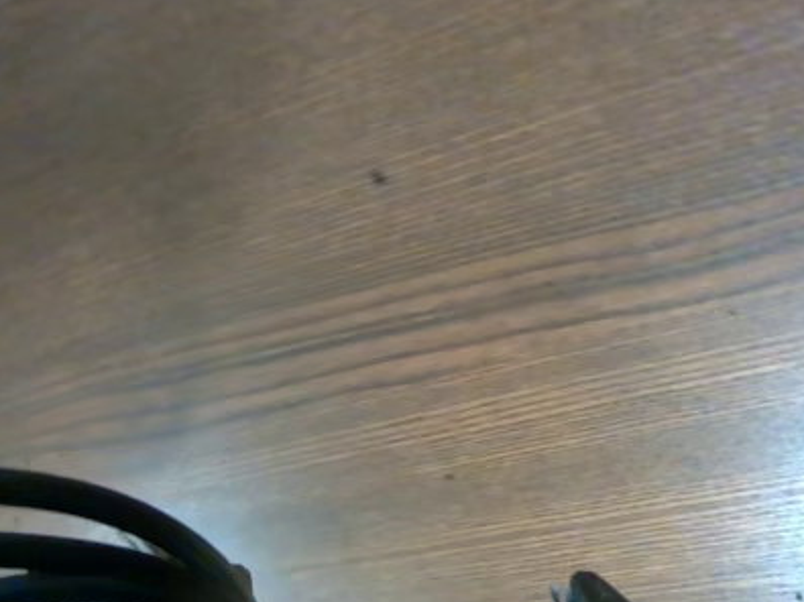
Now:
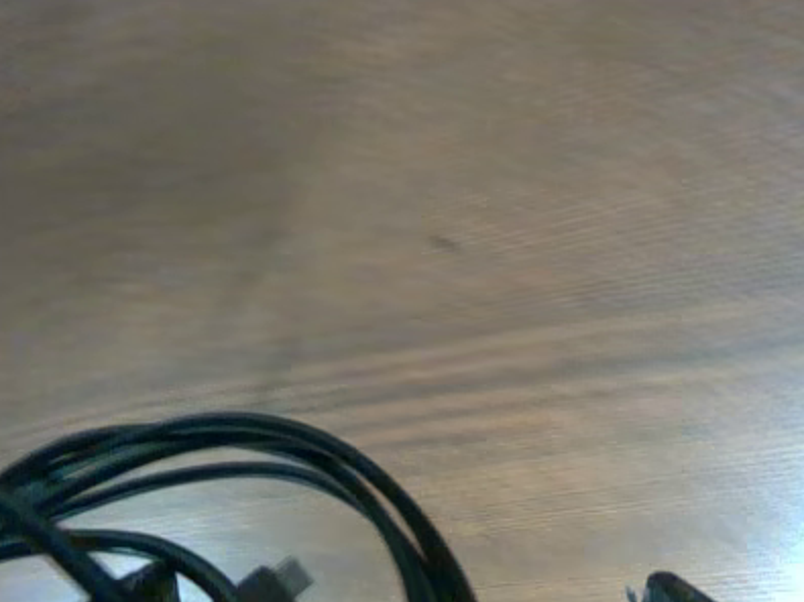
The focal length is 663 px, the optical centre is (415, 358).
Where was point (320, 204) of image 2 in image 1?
[249, 148]
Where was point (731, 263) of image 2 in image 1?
[677, 175]
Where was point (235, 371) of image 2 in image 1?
[183, 328]
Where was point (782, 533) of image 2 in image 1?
[746, 455]
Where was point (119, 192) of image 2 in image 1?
[48, 152]
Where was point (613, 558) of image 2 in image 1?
[576, 491]
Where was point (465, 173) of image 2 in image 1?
[393, 102]
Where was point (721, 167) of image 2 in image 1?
[661, 72]
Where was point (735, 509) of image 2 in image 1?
[696, 434]
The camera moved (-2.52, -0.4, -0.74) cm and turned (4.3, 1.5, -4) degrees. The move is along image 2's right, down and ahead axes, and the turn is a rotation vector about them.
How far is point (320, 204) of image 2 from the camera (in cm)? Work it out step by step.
Same point in image 1: (249, 148)
Lens distortion: small
With the camera's turn undone = (249, 148) rotated by (-4.3, -1.5, 4) degrees = (247, 189)
Parallax in x = 247 - 320 = -73 px
Pixels from centre = 247 - 415 = -168 px
Depth = (focal length * move right - pixels from centre * move ahead) / parallax = (663 * (-2.52) - (-168) * (-0.74)) / (-73) = (-1670.76 - 124.32) / (-73) = -1795.08 / (-73) = 24.6 cm
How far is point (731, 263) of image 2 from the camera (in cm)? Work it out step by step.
Same point in image 1: (677, 175)
Lens distortion: small
With the camera's turn undone = (677, 175) rotated by (-4.3, -1.5, 4) degrees = (663, 247)
Parallax in x = 663 - 731 = -68 px
Pixels from centre = 663 - 415 = 248 px
Depth = (focal length * move right - pixels from centre * move ahead) / parallax = (663 * (-2.52) - 248 * (-0.74)) / (-68) = (-1670.76 - (-183.52)) / (-68) = -1487.24 / (-68) = 21.9 cm
